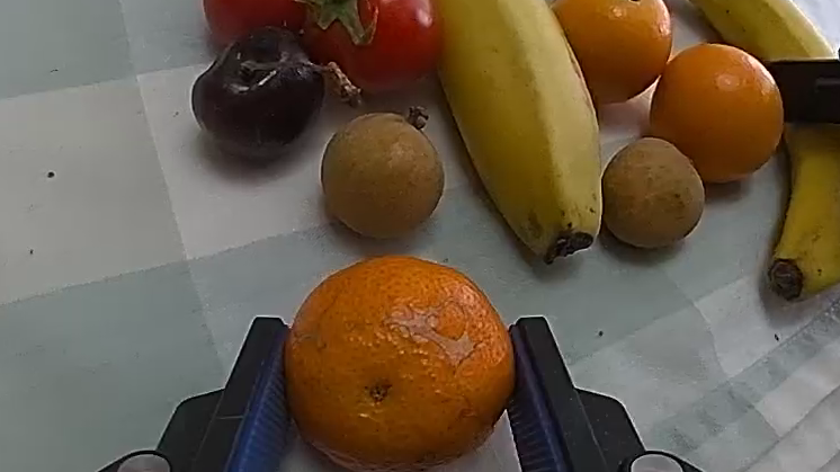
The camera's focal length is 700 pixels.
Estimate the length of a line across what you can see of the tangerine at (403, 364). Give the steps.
Real size ≈ 3.7 cm
Endpoints: (284, 364), (515, 364)
Apparent size = 515 - 284 = 231 px
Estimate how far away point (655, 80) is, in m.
0.200
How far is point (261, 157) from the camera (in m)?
0.163
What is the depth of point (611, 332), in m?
0.153
